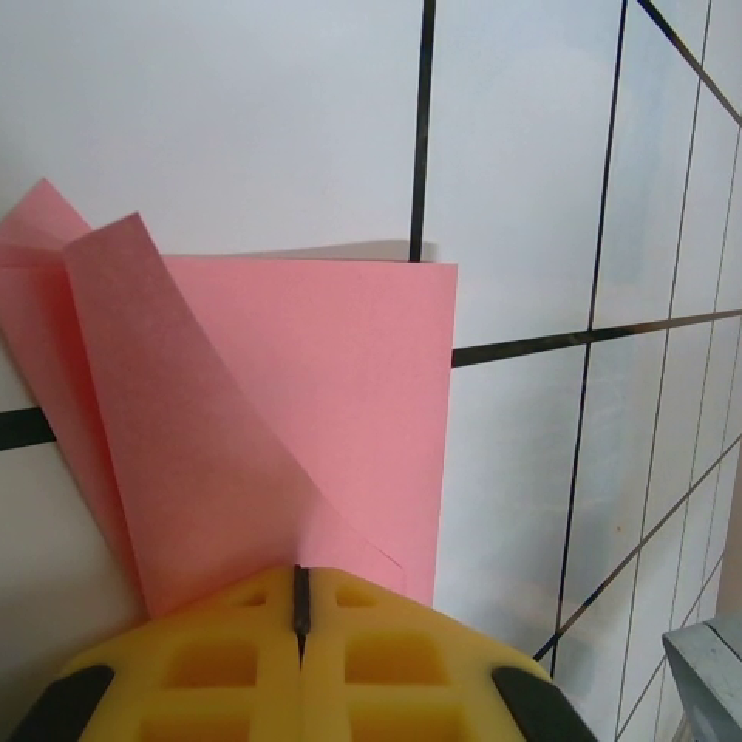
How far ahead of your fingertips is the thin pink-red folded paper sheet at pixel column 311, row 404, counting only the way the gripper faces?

~1.1 centimetres

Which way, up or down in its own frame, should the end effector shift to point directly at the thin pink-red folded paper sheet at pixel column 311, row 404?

up

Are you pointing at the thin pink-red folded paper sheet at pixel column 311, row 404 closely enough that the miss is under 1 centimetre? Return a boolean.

false

